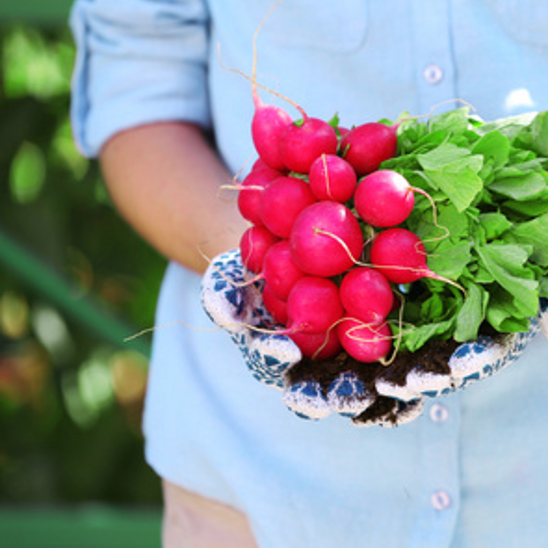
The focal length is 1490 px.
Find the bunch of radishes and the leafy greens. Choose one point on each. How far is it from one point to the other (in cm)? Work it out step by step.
Bunch of radishes: pixel (327, 233), depth ≈ 82.4 cm
Leafy greens: pixel (511, 231), depth ≈ 85.1 cm
Gap across the image ≈ 10.3 cm
Depth gap = 85.1 − 82.4 = 2.7 cm
Straight-line distance = √(gap across the image² + depth gap²) = √(10.3² + 2.7²) = 10.6 cm
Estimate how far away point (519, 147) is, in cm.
87.7
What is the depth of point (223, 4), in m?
0.998
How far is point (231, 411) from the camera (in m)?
0.986
